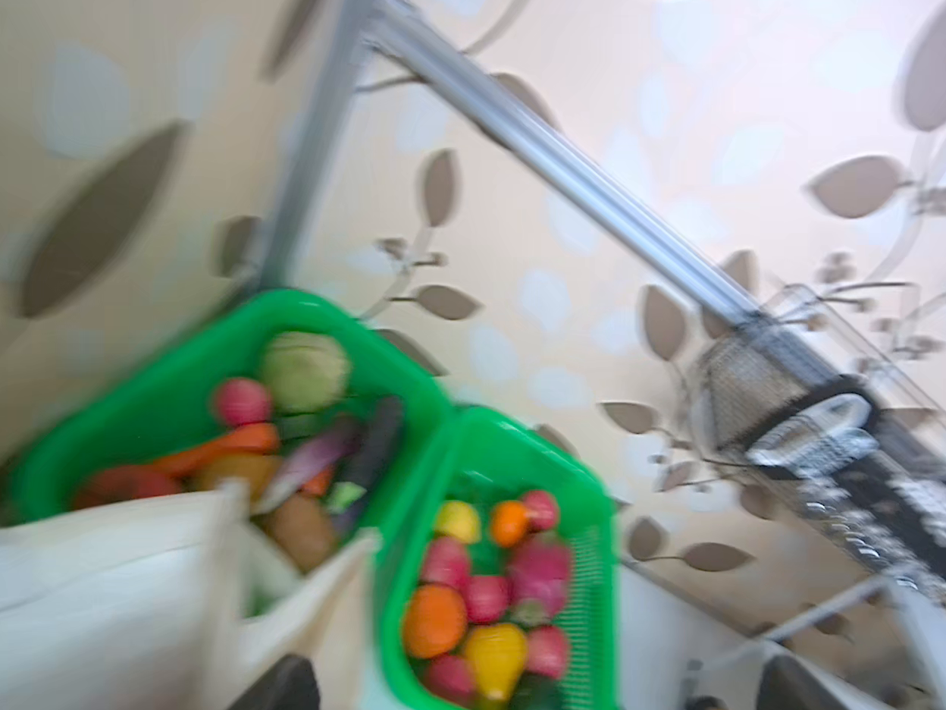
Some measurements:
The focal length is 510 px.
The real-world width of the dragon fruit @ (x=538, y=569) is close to 7 centimeters.
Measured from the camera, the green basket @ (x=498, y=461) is 73 centimeters away.
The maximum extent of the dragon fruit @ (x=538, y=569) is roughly 10 centimeters.
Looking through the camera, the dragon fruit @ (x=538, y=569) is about 61 centimeters away.
